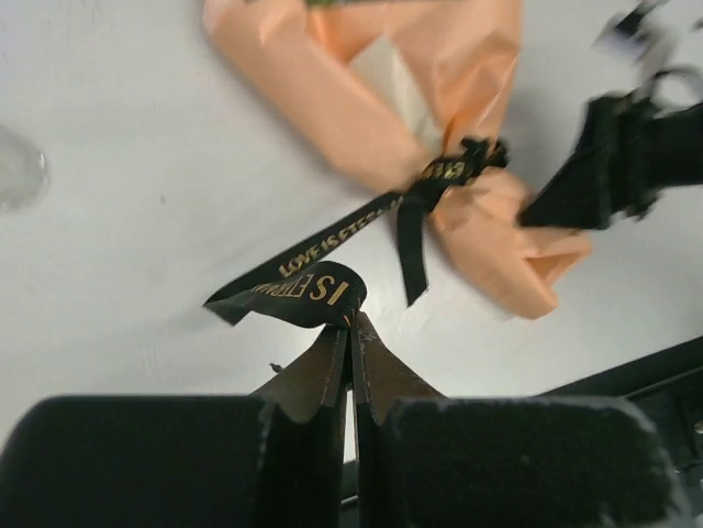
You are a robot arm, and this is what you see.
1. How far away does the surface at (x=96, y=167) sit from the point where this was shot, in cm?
38.1 cm.
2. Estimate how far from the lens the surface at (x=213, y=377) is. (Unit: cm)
The depth is 37.5 cm.
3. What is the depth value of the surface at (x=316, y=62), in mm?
Approximately 341 mm.
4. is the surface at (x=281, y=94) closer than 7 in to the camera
no
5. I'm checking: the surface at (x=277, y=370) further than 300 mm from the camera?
yes
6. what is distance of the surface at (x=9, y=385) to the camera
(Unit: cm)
34.7 cm from the camera.
